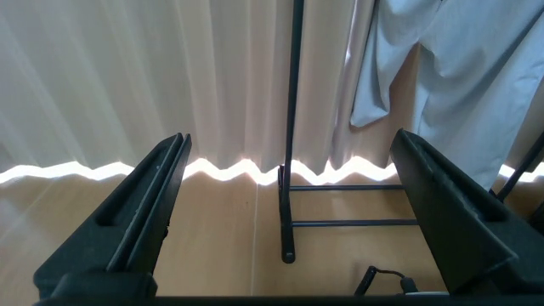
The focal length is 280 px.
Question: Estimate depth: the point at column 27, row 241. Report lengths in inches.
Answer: 34.8

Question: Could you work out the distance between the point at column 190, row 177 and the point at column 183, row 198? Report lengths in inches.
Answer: 4.2

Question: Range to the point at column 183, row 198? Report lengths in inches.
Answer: 40.8

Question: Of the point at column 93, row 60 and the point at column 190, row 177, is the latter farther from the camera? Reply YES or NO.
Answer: YES

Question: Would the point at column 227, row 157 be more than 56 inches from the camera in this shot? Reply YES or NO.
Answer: NO

